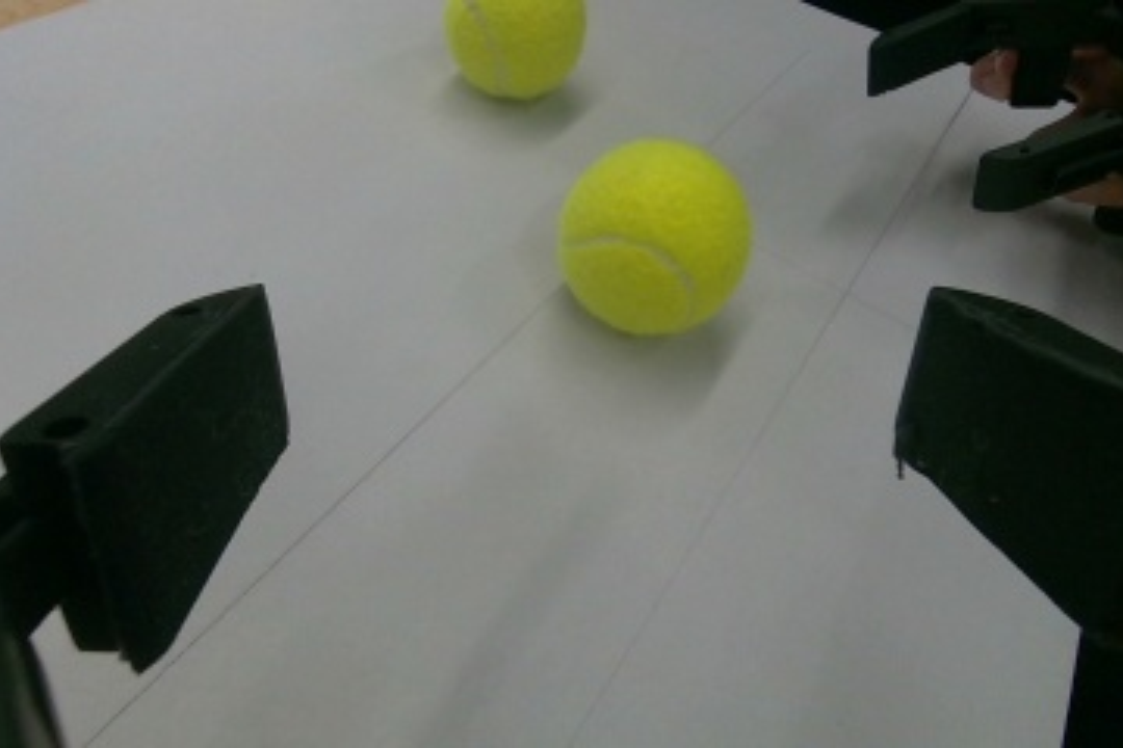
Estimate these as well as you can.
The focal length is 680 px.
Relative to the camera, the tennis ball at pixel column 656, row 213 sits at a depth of 20.7 cm.
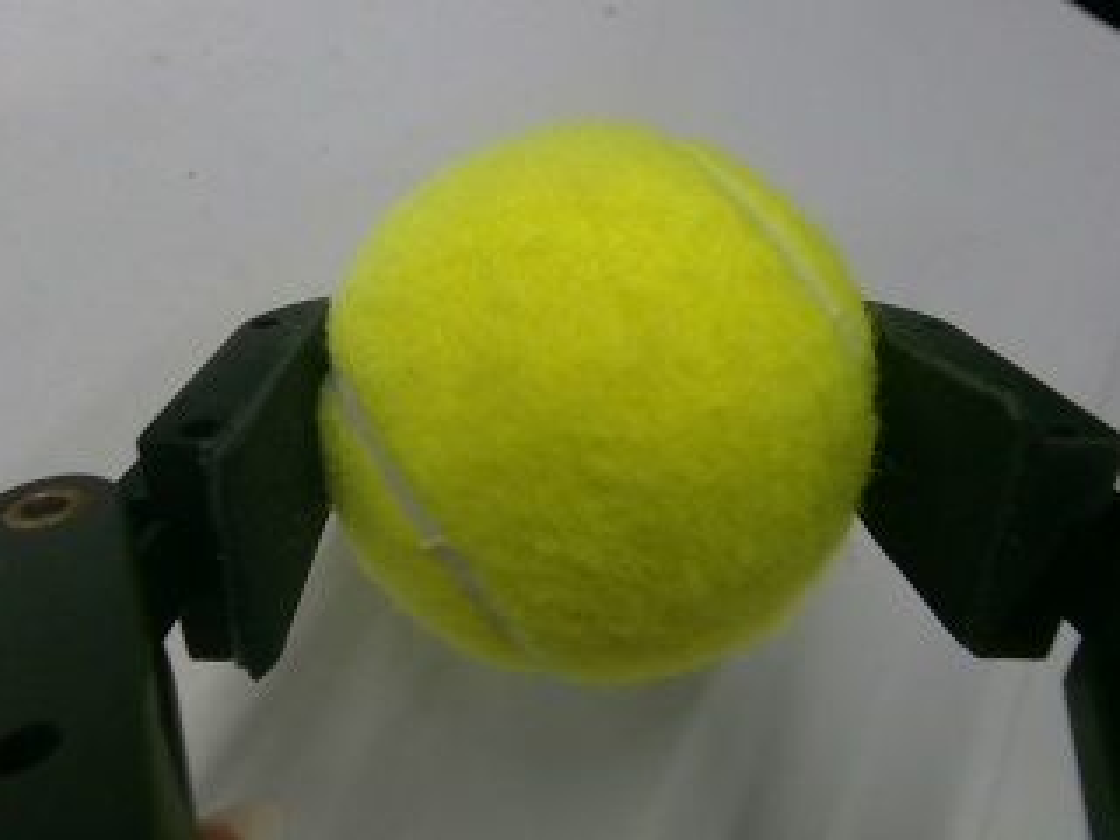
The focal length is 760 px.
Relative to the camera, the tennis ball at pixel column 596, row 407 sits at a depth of 7.9 cm.
